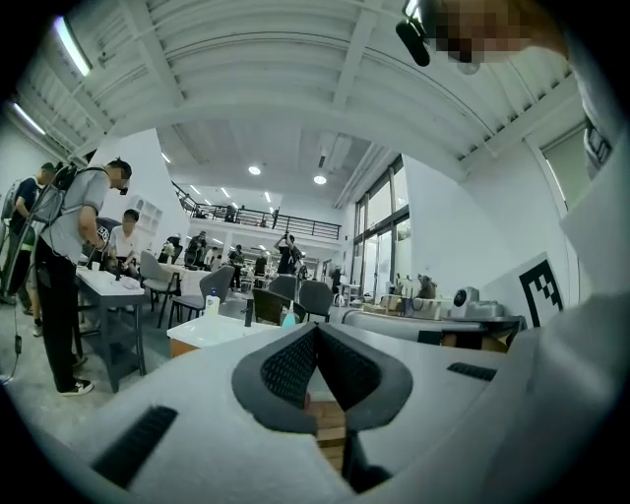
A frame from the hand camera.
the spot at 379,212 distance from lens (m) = 4.53
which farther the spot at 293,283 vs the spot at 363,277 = spot at 363,277
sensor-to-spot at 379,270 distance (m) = 4.00
